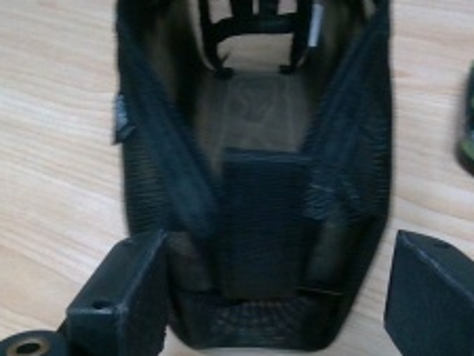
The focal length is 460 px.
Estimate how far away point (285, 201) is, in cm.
9.8
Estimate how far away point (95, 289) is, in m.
0.07
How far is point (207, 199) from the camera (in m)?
0.11
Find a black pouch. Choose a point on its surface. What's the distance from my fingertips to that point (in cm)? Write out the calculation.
Where the fingertips would meet: pixel (269, 272), depth ≈ 11.2 cm
Black pouch: pixel (253, 127), depth ≈ 24.4 cm
Ahead = object depth − fingertip depth = 24.4 − 11.2 = 13.2 cm
Right of the fingertips ≈ 0.2 cm
Down from the fingertips ≈ -7.0 cm
Distance = √(ahead² + right² + down²) = √(13.2² + 0.2² + (-7.0)²) = 14.9 cm
